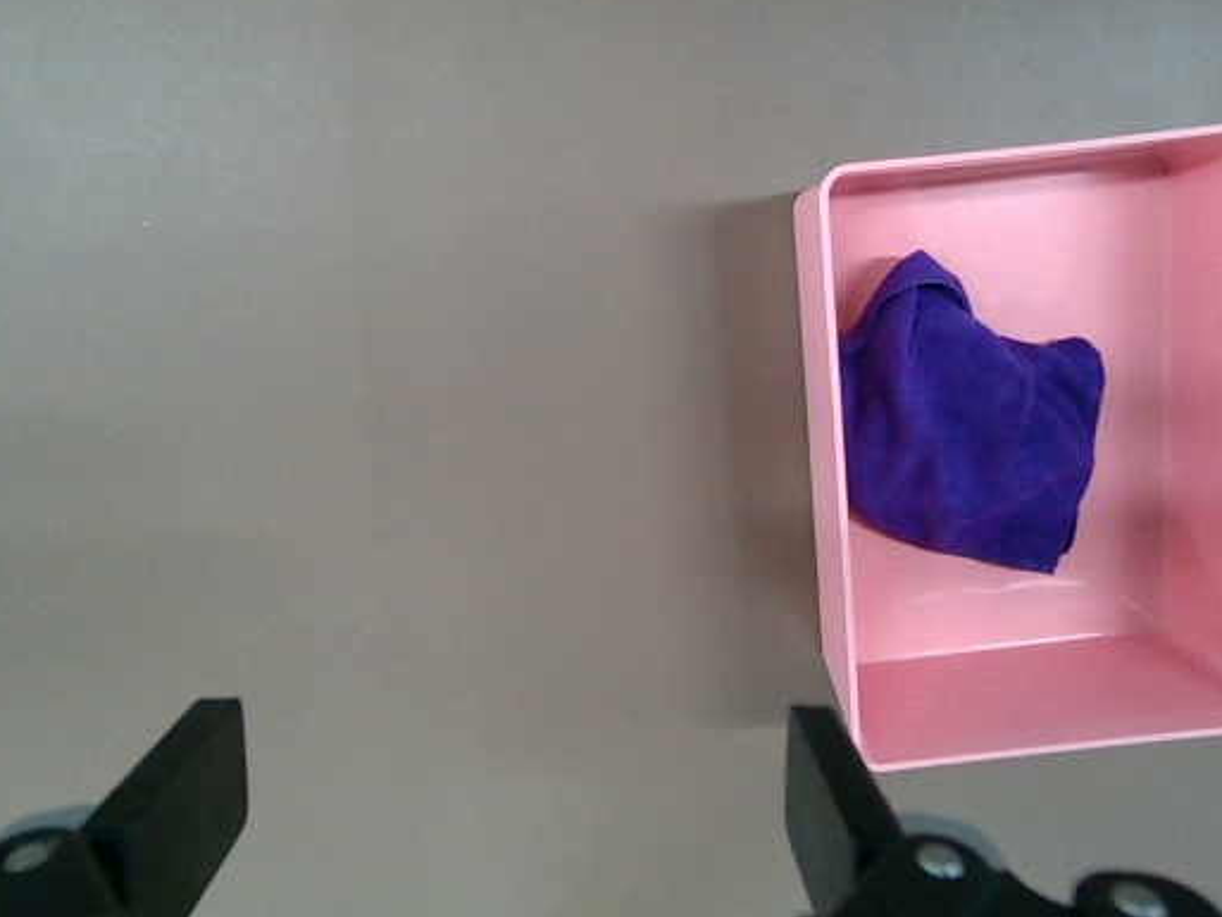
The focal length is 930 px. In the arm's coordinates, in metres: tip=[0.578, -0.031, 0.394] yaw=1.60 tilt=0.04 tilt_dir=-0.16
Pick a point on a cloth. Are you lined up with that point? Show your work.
Cloth: at (970, 422)
Going straight down, the gripper lands at: (567, 385)
Gap right in the picture ≈ 0.233 m
Gap up in the picture ≈ -0.018 m
Picture right, in the arm's axes = (cos(yaw), sin(yaw)) = (cos(1.60), sin(1.60)) = (-0.029, 1.000)
Picture up, in the arm's axes = (-sin(yaw), cos(yaw)) = (-1.000, -0.029)
Move = gap right × picture right + gap up × picture up = 0.233 × (-0.029, 1.000) + (-0.018) × (-1.000, -0.029) = (0.011, 0.234) m
Target = tip + move = (0.578, -0.031) + (0.011, 0.234) = (0.589, 0.203) m
Length of the move = √(0.011² + 0.234²) = 0.234 m
Lined up (within 0.02 m)? 0.234 ≥ 0.02, so no
